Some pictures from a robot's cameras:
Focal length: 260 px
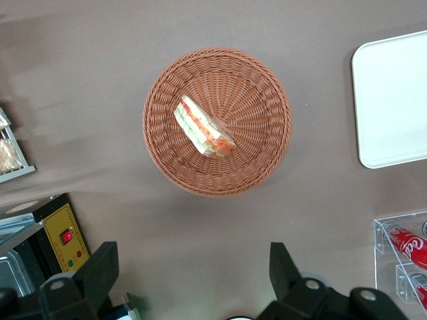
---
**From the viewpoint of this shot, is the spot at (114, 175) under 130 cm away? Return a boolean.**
True

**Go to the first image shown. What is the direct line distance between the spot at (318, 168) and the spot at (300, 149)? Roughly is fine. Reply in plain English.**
From the spot at (318, 168) to the spot at (300, 149) it is 6 cm.

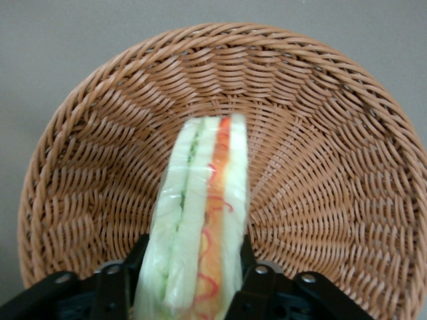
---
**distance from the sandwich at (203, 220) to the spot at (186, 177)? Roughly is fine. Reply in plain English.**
The 3D distance between the sandwich at (203, 220) and the spot at (186, 177) comes to 3 cm.

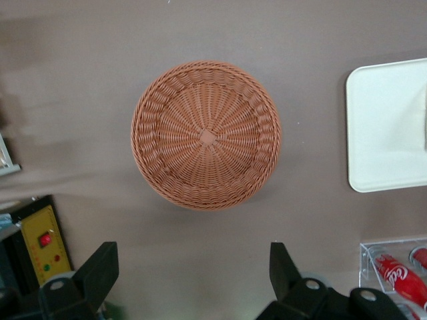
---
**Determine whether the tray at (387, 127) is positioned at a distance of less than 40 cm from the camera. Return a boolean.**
False

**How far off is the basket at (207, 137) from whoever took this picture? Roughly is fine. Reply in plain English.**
The photo places the basket at (207, 137) at a depth of 55 cm.

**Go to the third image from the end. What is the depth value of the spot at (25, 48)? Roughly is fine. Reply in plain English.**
In camera coordinates, the spot at (25, 48) has a depth of 53 cm.

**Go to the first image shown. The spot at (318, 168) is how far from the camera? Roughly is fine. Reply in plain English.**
The distance between the lens and the spot at (318, 168) is 59 cm.

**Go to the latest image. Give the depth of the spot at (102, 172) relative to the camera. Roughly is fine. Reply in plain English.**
The spot at (102, 172) lies at roughly 58 cm from the camera.

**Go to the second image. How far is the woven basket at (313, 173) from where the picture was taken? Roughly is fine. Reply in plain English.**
The range from the camera to the woven basket at (313, 173) is 22 cm.

